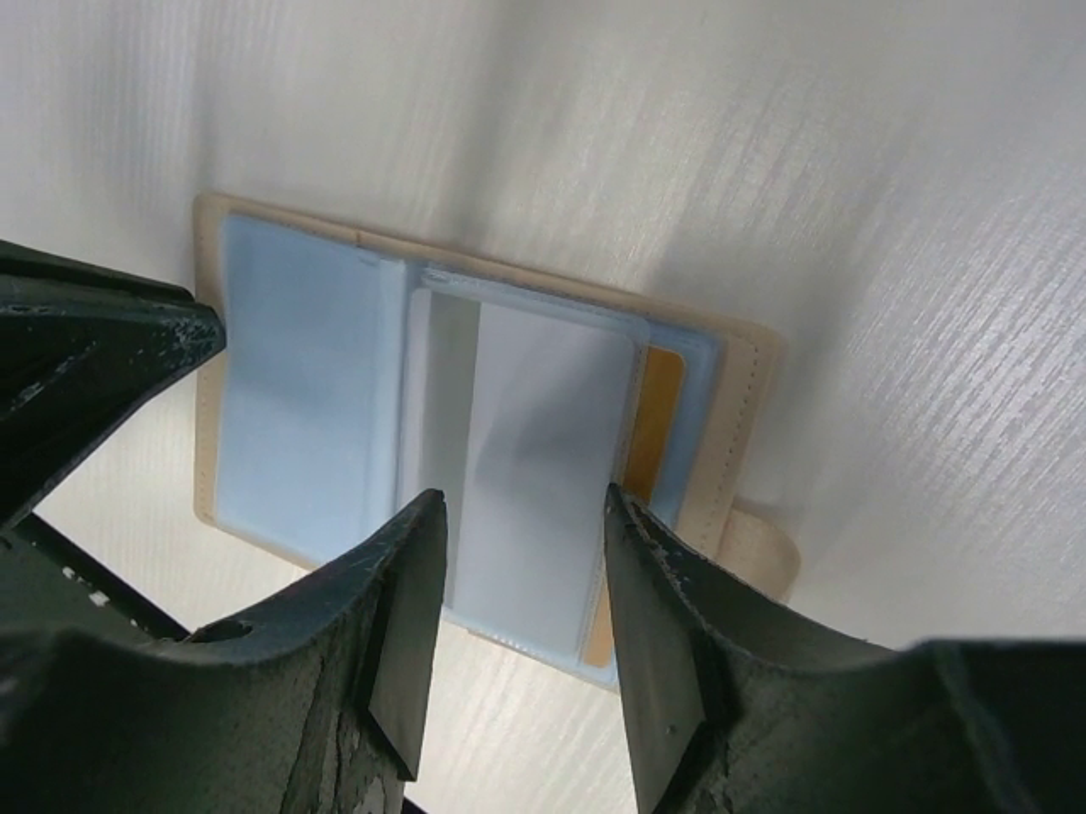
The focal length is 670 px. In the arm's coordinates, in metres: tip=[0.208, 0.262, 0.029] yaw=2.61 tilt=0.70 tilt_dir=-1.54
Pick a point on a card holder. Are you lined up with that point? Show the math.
Card holder: pixel (391, 368)
Spot straight below the gripper: (555, 476)
Error right in the image ~ -0.047 m
Error up in the image ~ 0.022 m
Image right, in the arm's axes = (cos(yaw), sin(yaw)) = (cos(2.61), sin(2.61)) = (-0.862, 0.507)
Image up, in the arm's axes = (-sin(yaw), cos(yaw)) = (-0.507, -0.862)
Move = error right * image right + error up * image up = -0.047 * (-0.862, 0.507) + 0.022 * (-0.507, -0.862) = (0.029, -0.043) m
New position = tip + move = (0.208, 0.262) + (0.029, -0.043) = (0.237, 0.219) m
Length of the move = sqrt(0.029**2 + (-0.043)**2) = 0.052 m
Lined up (within 0.02 m)? 0.052 >= 0.02, so no
